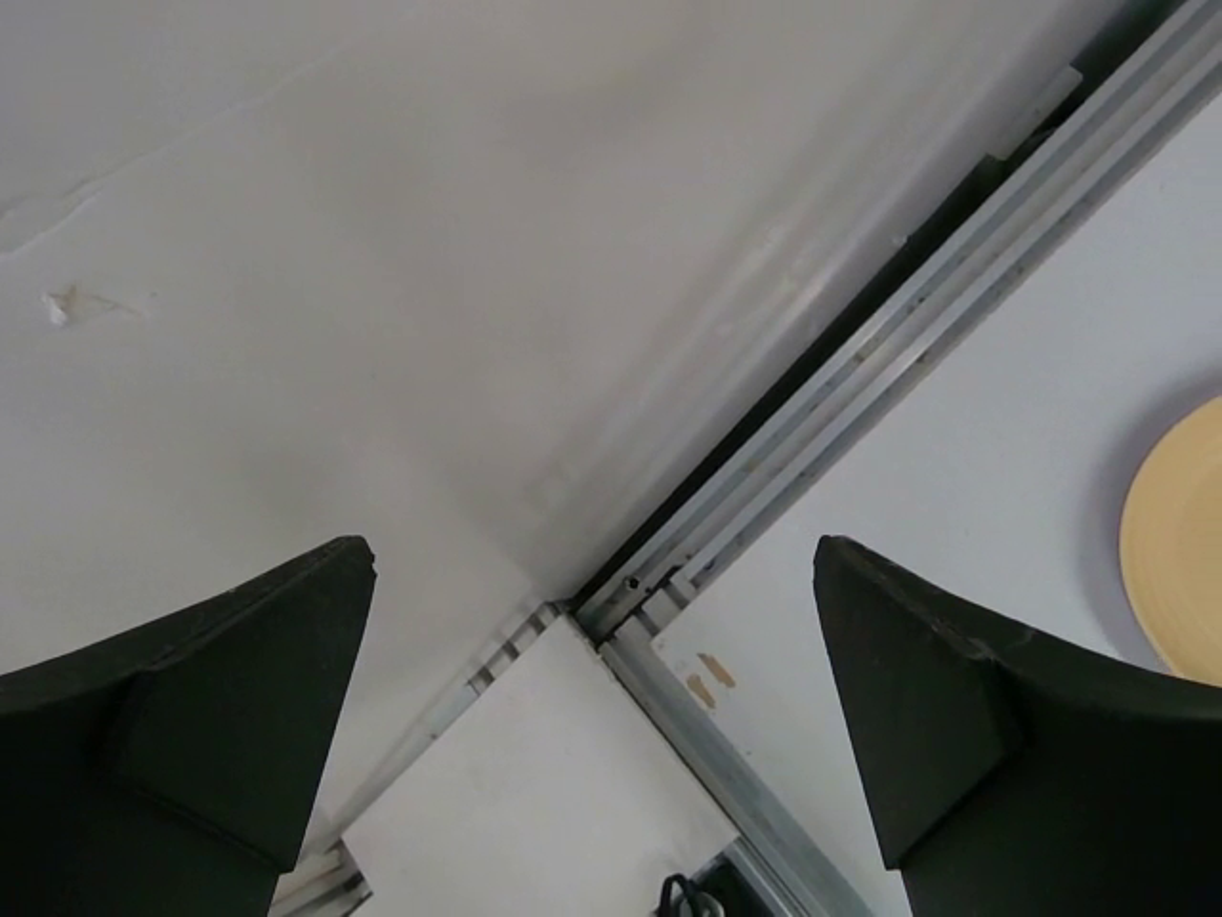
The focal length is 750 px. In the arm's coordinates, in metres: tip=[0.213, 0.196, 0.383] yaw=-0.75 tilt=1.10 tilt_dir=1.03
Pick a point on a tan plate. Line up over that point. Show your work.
Tan plate: pixel (1173, 507)
Where the gripper would land: (817, 580)
Gap right in the image ≈ 0.199 m
Gap up in the image ≈ 0.038 m
Image right, in the arm's axes = (cos(yaw), sin(yaw)) = (cos(-0.75), sin(-0.75)) = (0.732, -0.682)
Image up, in the arm's axes = (-sin(yaw), cos(yaw)) = (0.682, 0.732)
Move = gap right × image right + gap up × image up = 0.199 × (0.732, -0.682) + 0.038 × (0.682, 0.732) = (0.172, -0.108) m
Target = tip + move = (0.213, 0.196) + (0.172, -0.108) = (0.385, 0.088) m
Distance to move = √(0.172² + (-0.108)²) = 0.203 m
Lined up to begin with (within 0.02 m)? 0.203 ≥ 0.02, so no
